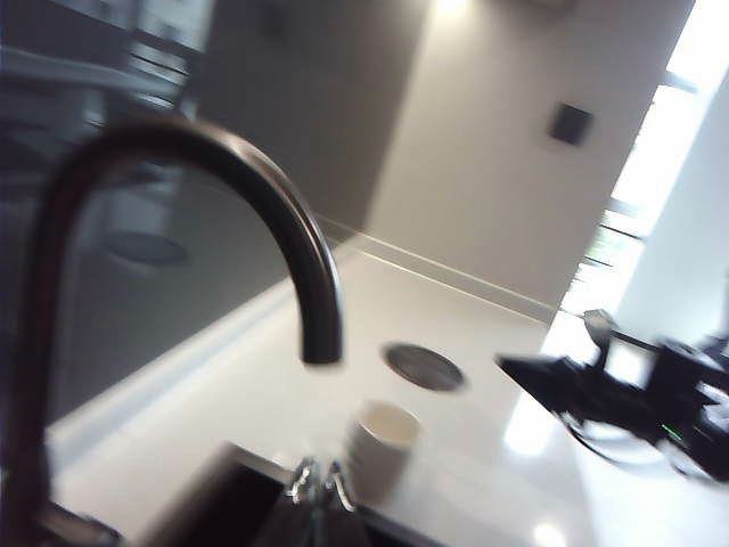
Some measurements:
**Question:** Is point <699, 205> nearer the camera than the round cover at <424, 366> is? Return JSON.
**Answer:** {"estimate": false}

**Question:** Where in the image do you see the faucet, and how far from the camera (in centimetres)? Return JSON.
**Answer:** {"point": [259, 182], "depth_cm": 26.3}

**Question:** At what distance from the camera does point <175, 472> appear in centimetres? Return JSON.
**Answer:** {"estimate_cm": 57.8}

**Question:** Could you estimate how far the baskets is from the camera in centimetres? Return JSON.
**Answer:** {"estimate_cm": null}

